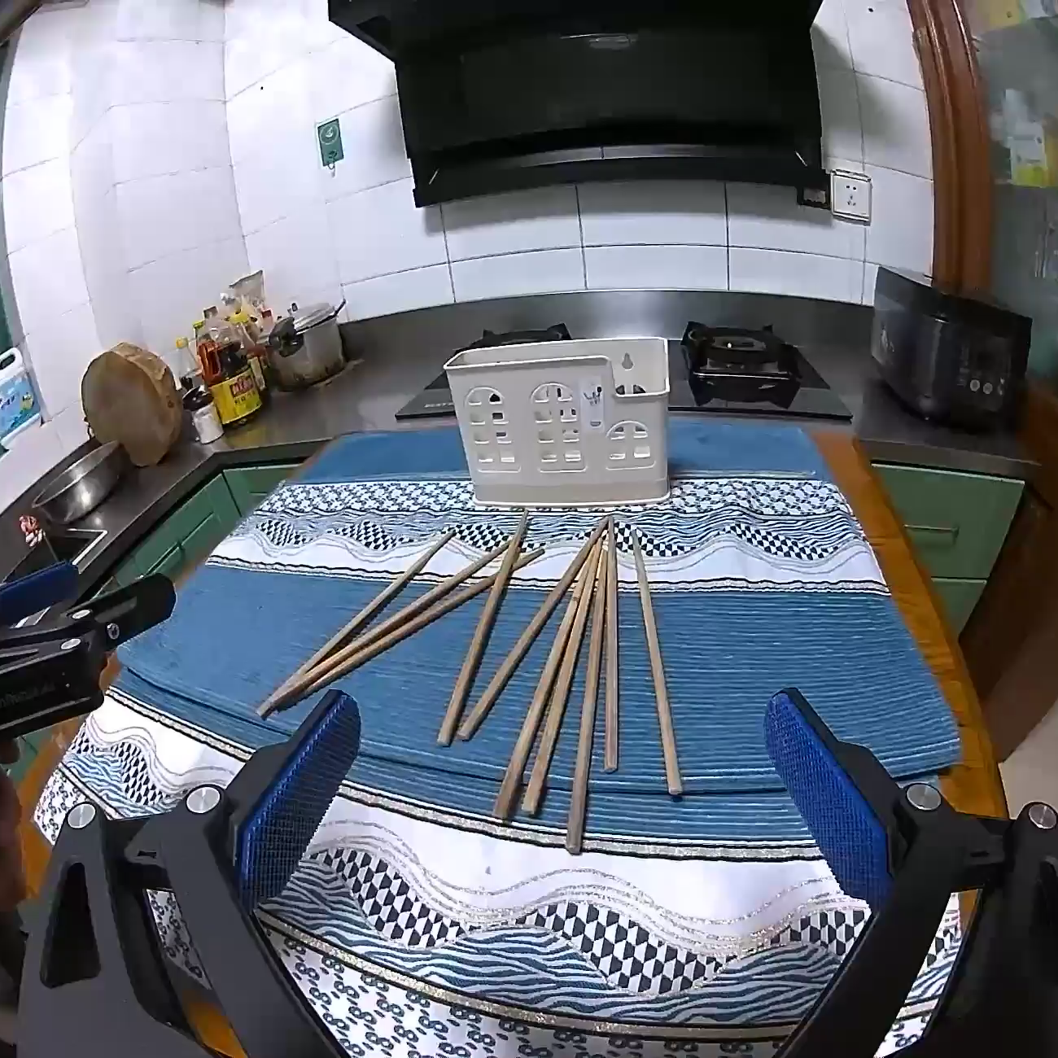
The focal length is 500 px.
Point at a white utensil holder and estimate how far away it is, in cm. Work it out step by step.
Location: (561, 424)
Opposite edges: (459, 427), (666, 419)
Size in the image = √((666 - 459)² + (427 - 419)²) = 207 px
Actual size ≈ 18.8 cm
Depth = focal length · actual size / size in the image = 500 · 18.8 / 207 = 45.4 cm
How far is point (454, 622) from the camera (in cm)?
36.5
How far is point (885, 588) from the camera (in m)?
0.332
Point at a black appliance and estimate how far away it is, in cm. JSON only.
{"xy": [950, 354], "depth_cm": 54.7}
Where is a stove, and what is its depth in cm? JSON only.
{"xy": [720, 369], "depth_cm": 81.3}
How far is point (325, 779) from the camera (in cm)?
8.9
